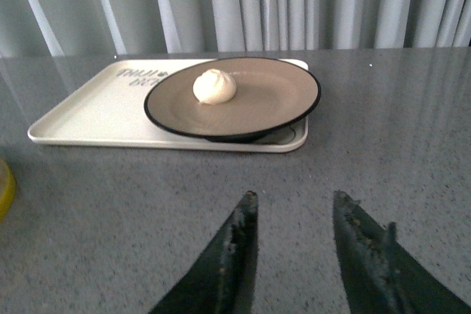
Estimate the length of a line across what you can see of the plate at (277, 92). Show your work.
Physical size ≈ 21.8 cm
Edges: (145, 99), (319, 99)
Apparent size = 319 − 145 = 174 px
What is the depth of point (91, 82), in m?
0.562
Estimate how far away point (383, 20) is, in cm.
64.5
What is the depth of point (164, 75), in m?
0.602
